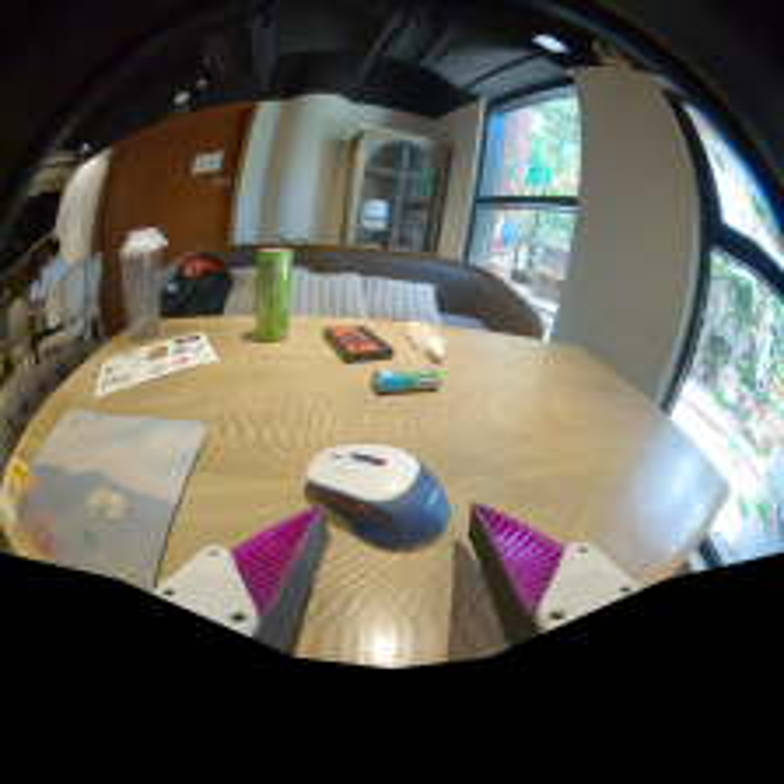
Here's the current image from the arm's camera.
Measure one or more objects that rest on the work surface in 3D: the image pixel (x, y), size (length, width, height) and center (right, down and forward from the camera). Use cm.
1. white and blue computer mouse: [379, 491], [10.1, 5.8, 3.8], [-0.9, 7.2, 21.0] cm

